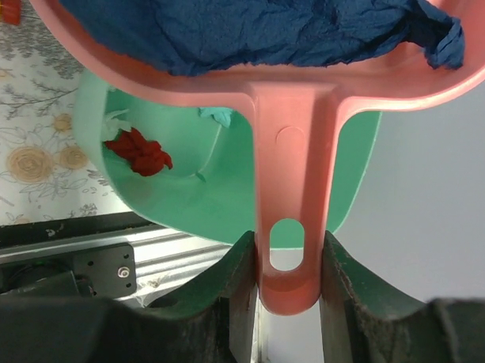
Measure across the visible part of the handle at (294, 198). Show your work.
Actual size ≈ 2.4 cm
Edge pixels: (256, 198), (328, 198)
Apparent size = 328 - 256 = 72 px
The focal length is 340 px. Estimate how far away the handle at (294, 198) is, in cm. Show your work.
Distance = focal length · actual size / apparent size = 340 · 2.4 / 72 = 11.3 cm
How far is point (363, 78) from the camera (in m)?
0.11
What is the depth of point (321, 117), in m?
0.10
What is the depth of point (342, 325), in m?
0.07
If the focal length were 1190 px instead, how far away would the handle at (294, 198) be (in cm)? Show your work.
Distance = focal length · actual size / apparent size = 1190 · 2.4 / 72 = 39.7 cm
